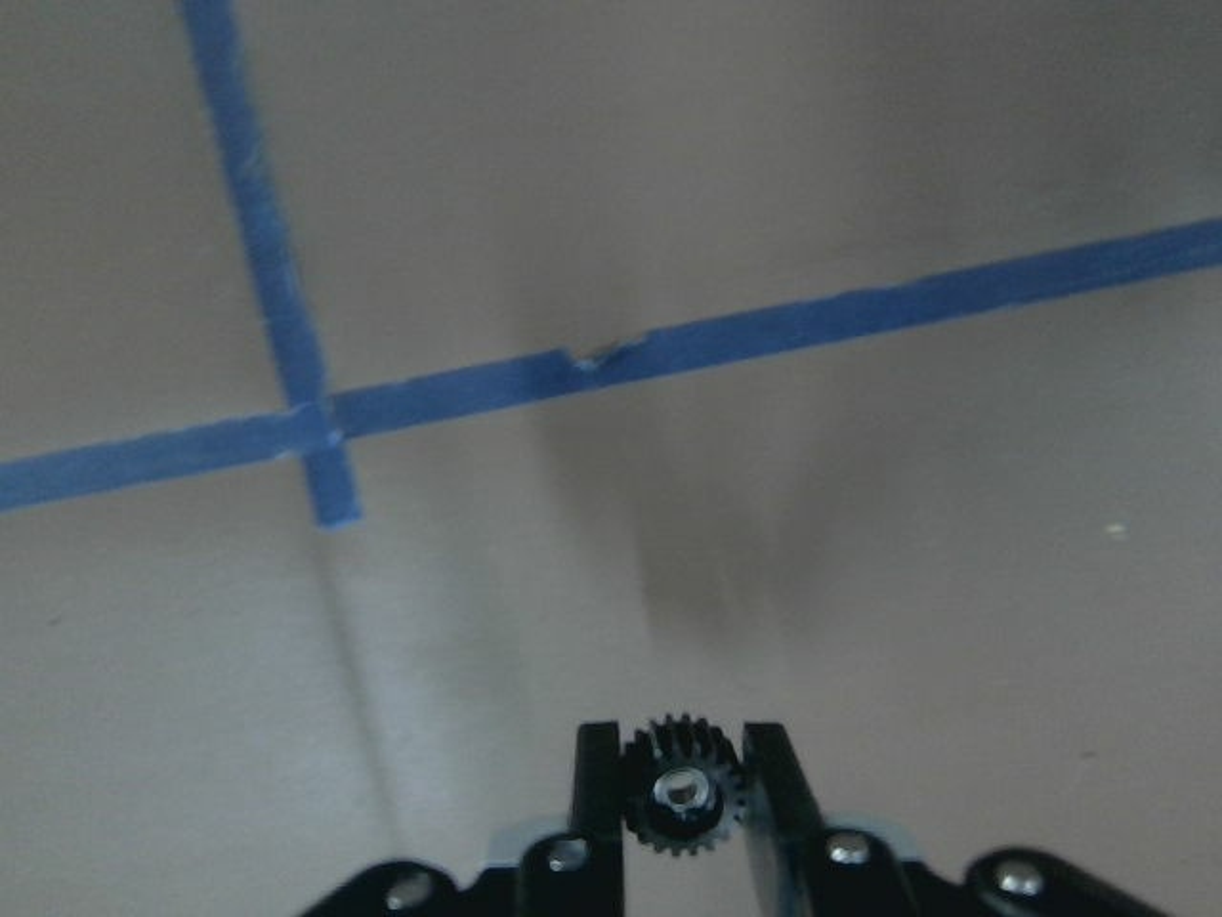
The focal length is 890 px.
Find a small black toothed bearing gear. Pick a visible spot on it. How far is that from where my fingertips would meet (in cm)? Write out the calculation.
Where the fingertips would meet: pixel (680, 778), depth ≈ 16.0 cm
Small black toothed bearing gear: pixel (684, 784), depth ≈ 14.4 cm
Ahead = object depth - fingertip depth = 14.4 - 16.0 = -1.6 cm
Right of the fingertips ≈ -0.1 cm
Down from the fingertips ≈ -0.5 cm
Distance = √(ahead² + right² + down²) = √((-1.6)² + (-0.1)² + (-0.5)²) = 1.7 cm
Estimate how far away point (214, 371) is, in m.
0.182
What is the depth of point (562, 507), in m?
0.190
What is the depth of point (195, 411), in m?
0.183
